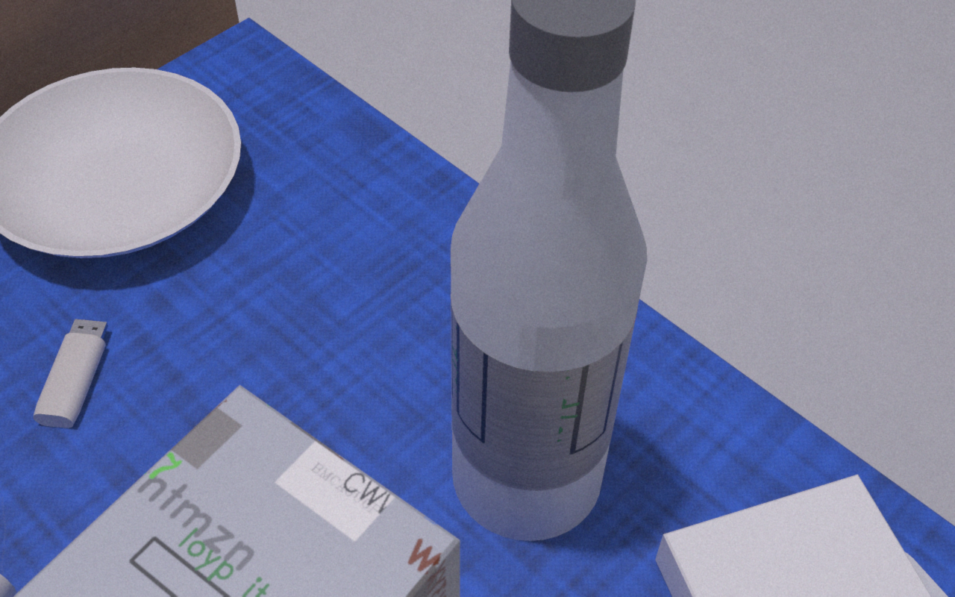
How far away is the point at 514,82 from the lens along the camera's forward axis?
0.288 m

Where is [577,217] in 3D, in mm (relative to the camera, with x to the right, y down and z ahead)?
(27, -22, 311)

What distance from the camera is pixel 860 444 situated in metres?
1.462

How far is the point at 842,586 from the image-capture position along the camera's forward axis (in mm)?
403

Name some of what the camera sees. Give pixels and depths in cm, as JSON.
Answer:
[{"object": "bottle", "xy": [546, 279], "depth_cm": 32.1}, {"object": "plug", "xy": [71, 374], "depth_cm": 47.0}]

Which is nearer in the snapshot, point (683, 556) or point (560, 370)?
point (560, 370)

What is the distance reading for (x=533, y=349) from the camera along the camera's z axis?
33.9 cm

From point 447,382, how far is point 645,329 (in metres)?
0.092

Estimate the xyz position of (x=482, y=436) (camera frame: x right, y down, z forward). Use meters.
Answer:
(0.002, 0.047, 0.390)

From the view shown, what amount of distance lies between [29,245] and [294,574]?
34.2 cm

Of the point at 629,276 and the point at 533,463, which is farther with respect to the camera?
the point at 533,463

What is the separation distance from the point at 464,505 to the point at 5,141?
0.938 ft

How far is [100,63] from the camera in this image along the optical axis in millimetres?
611

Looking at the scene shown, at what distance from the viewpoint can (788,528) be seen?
417 millimetres

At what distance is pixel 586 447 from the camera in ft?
1.288

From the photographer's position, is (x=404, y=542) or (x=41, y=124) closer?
(x=404, y=542)

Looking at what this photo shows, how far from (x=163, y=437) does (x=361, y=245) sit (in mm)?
128

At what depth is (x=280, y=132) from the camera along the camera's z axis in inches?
22.60
